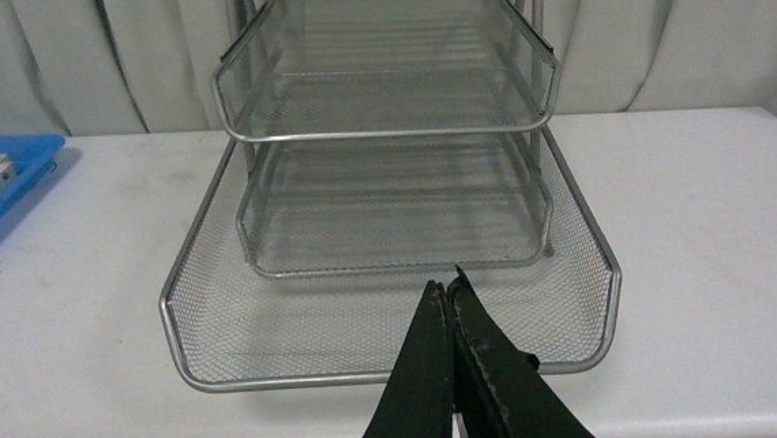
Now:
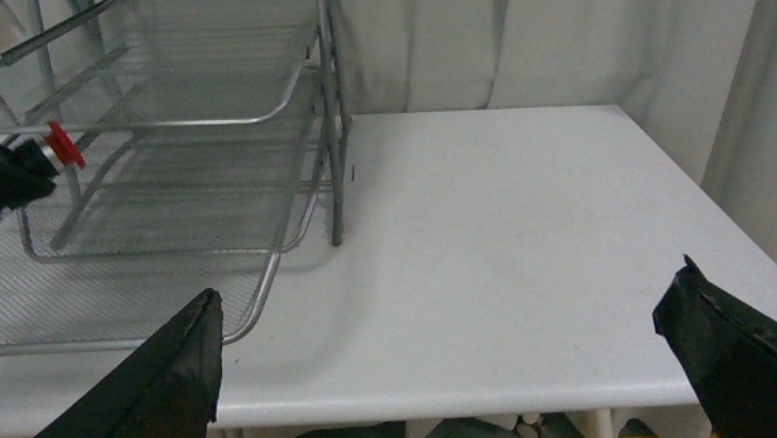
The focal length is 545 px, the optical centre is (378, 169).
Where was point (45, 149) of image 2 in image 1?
moved
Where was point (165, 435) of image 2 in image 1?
on the gripper
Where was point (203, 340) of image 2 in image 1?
on the gripper
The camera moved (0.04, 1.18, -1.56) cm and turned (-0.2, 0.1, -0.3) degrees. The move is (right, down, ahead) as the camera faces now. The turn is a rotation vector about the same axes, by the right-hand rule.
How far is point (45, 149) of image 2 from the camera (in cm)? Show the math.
In image 1: it moved, so can't triangulate
Depth ≈ 34.1 cm
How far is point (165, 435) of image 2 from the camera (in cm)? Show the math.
In image 1: it moves with the camera, so can't triangulate
Depth ≈ 7.8 cm
